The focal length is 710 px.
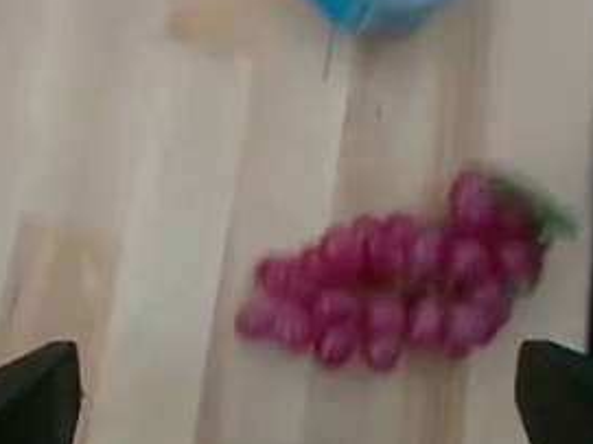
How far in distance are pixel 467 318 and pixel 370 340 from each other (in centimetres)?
4.1

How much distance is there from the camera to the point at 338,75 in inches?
13.34

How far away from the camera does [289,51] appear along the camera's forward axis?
0.333m

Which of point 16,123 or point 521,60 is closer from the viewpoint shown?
point 16,123

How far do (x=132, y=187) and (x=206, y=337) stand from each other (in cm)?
7.2

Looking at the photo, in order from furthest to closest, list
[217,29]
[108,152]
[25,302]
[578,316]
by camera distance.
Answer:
1. [578,316]
2. [217,29]
3. [108,152]
4. [25,302]

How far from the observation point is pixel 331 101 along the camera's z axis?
0.336 m

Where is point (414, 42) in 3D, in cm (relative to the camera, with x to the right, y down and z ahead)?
(5.7, -8.8, 35.5)

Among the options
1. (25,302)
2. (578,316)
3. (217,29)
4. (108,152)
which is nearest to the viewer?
(25,302)

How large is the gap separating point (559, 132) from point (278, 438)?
0.210m

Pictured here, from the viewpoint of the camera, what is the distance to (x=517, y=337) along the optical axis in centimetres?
34.7

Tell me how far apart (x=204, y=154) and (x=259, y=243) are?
46mm

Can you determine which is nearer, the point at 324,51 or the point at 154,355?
the point at 154,355

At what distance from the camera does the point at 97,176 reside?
0.970 feet

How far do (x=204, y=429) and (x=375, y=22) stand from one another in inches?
7.82

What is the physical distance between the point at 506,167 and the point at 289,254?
0.400 feet

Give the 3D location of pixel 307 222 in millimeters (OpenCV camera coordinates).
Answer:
(4, 0, 322)

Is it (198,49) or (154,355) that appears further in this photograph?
(198,49)

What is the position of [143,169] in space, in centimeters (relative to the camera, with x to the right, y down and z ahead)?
(-6.6, -2.3, 30.2)

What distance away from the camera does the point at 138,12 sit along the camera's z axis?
313 millimetres

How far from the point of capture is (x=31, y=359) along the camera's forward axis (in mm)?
94

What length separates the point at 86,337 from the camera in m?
0.284

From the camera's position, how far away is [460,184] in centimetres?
31.3
